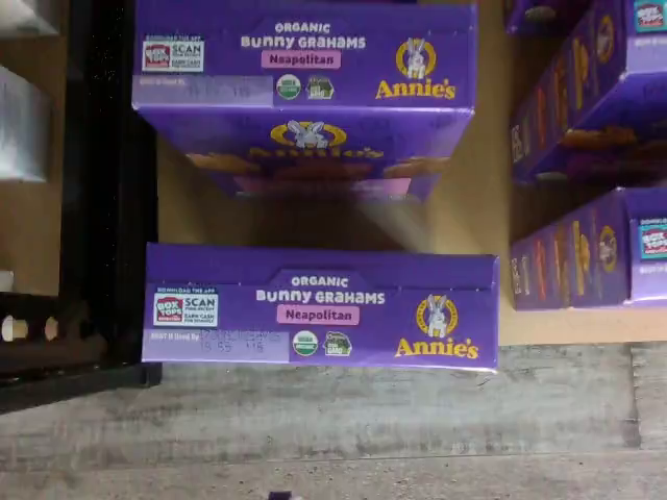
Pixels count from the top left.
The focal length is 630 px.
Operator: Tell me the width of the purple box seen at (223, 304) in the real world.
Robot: 4 cm
